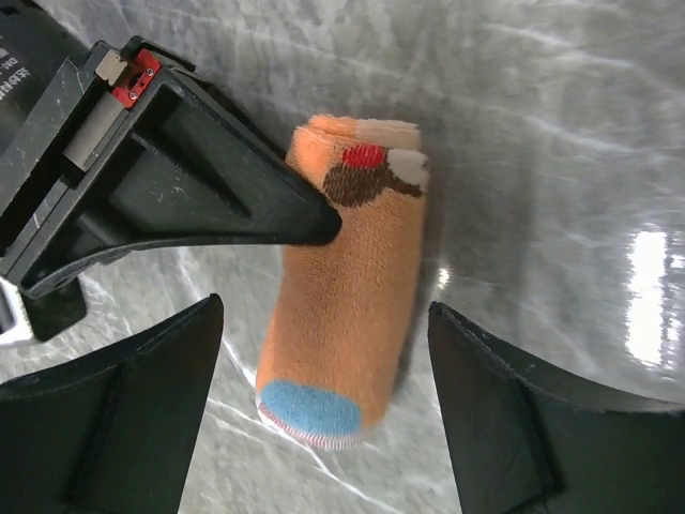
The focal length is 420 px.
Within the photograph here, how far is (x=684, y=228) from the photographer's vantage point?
0.499 feet

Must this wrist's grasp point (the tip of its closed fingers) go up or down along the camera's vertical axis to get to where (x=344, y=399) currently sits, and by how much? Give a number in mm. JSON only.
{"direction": "down", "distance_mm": 38}

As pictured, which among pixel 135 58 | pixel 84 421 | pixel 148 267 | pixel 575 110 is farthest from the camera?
pixel 148 267

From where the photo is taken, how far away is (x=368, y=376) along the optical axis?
16.9 cm

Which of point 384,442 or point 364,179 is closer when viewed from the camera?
point 364,179

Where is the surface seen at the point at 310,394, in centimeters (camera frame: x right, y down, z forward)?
(-1.2, 5.4, 16.7)

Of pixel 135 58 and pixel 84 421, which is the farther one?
pixel 135 58

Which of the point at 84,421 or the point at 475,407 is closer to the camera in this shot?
the point at 84,421

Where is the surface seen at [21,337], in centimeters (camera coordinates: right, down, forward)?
(-14.5, 3.5, 18.8)

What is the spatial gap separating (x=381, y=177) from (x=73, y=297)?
0.580 ft

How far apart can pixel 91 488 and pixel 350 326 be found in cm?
10.2

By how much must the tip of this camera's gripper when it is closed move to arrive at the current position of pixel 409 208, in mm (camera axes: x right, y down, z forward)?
(32, -37, 9)

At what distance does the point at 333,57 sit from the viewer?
19.8 cm

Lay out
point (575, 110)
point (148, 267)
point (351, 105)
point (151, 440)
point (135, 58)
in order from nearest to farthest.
point (151, 440) → point (135, 58) → point (575, 110) → point (351, 105) → point (148, 267)

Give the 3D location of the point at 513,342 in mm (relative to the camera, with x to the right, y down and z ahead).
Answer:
(75, 36, 182)

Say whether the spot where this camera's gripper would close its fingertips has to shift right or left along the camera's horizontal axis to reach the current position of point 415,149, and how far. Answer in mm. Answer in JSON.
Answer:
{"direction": "right", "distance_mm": 34}

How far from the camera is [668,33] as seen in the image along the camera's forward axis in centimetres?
14.6

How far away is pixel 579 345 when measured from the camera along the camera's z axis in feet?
0.564

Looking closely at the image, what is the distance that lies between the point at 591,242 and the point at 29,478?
183 mm

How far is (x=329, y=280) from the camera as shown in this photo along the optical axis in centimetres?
16.1

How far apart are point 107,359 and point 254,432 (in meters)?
0.182

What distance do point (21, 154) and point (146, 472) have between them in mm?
110

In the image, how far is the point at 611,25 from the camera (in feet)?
0.500

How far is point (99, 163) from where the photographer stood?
0.139 m

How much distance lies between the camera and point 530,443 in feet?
0.227

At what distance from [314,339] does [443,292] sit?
0.216ft

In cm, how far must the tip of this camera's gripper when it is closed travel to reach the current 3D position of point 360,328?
2.1
